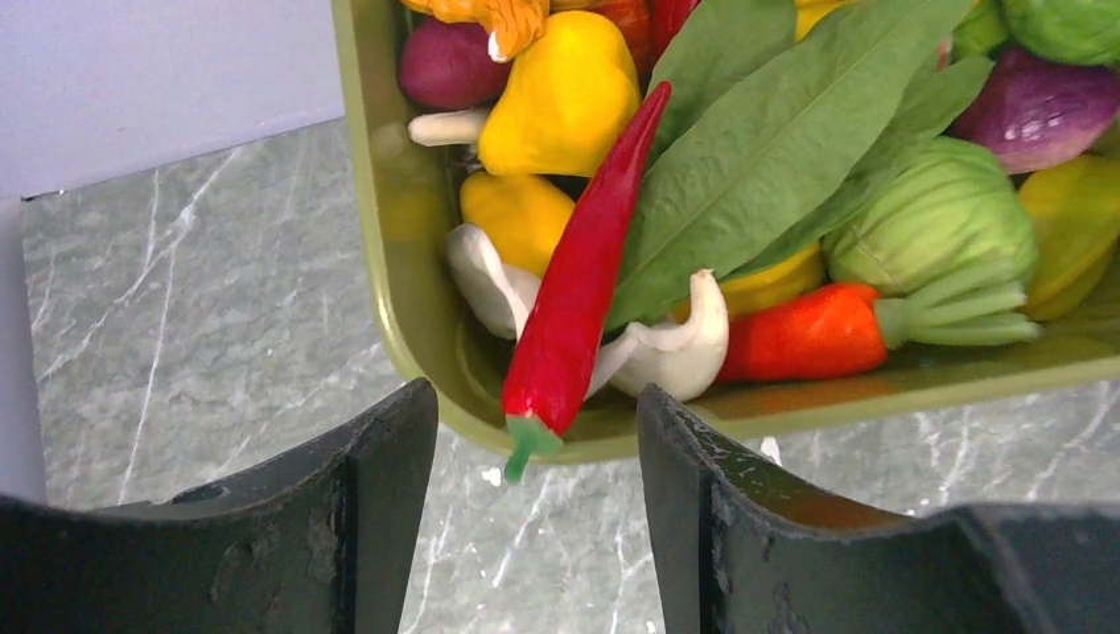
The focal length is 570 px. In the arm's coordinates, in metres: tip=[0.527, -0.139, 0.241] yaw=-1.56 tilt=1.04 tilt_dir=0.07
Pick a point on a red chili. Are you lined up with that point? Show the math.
Red chili: at (561, 336)
Where the gripper would land, going straight down: (555, 391)
Error right in the image ≈ 0.001 m
Error up in the image ≈ 0.020 m
Image right, in the arm's axes = (cos(yaw), sin(yaw)) = (cos(-1.56), sin(-1.56)) = (0.011, -1.000)
Image up, in the arm's axes = (-sin(yaw), cos(yaw)) = (1.000, 0.011)
Move = error right * image right + error up * image up = 0.001 * (0.011, -1.000) + 0.020 * (1.000, 0.011) = (0.020, -0.001) m
Goal = tip + move = (0.527, -0.139) + (0.020, -0.001) = (0.547, -0.140) m
Length of the move = sqrt(0.020^2 + (-0.001)^2) = 0.02002 m
Lined up (within 0.02 m)? 0.02002 >= 0.02, so no
